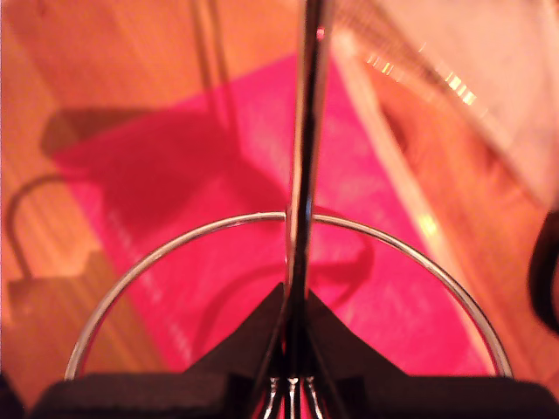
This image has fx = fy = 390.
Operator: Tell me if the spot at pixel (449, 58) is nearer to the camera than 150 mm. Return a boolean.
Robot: False
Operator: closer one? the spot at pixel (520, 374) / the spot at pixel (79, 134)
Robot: The spot at pixel (79, 134).
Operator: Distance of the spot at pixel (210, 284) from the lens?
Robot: 208 mm.
